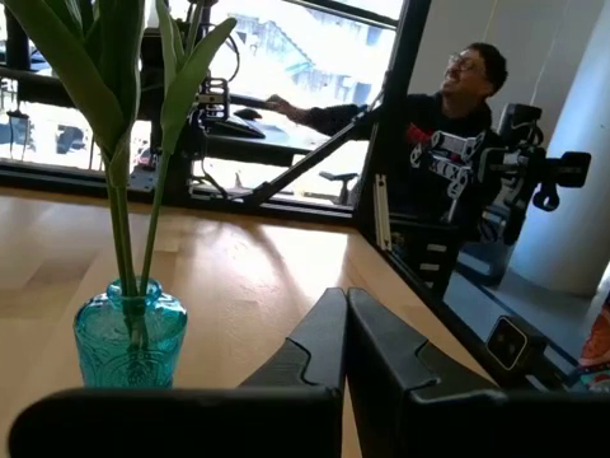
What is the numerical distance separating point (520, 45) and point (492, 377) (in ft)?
9.756

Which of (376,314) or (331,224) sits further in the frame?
(331,224)

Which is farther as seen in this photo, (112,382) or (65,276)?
(65,276)

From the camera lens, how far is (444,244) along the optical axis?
86.9 centimetres

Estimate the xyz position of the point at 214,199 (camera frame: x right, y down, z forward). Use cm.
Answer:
(-16.1, -5.3, 73.3)

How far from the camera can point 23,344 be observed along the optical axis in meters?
0.334

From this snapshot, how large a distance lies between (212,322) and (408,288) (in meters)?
0.305

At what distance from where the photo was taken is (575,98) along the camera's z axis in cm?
268.9

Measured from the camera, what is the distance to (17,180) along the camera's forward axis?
2.116 feet

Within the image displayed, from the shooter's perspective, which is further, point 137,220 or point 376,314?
point 137,220

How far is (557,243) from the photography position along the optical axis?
286.8 centimetres

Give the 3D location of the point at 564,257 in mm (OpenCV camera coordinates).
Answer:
(1820, 201, 2833)

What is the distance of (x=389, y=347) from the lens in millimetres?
72

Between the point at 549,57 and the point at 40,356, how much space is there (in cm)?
337.5

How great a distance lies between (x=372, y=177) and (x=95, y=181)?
0.493m

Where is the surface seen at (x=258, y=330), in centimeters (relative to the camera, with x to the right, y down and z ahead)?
(-4.8, 10.4, 42.4)

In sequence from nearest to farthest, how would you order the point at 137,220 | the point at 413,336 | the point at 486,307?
the point at 413,336
the point at 137,220
the point at 486,307

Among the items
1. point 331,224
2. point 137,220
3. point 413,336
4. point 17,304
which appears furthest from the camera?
point 331,224

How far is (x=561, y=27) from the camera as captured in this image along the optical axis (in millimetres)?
2739

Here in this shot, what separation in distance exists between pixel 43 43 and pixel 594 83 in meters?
3.217

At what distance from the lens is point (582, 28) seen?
2.652 m

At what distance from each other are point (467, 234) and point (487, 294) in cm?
228.8

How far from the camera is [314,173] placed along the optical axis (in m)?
0.800
